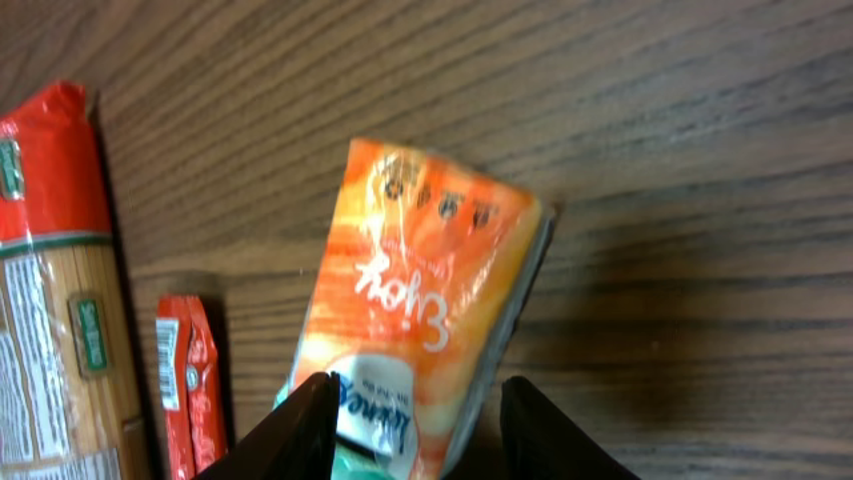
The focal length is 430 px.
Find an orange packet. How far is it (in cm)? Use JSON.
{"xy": [436, 244], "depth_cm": 9.9}
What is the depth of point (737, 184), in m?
0.097
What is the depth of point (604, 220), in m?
0.108
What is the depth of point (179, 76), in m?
0.169
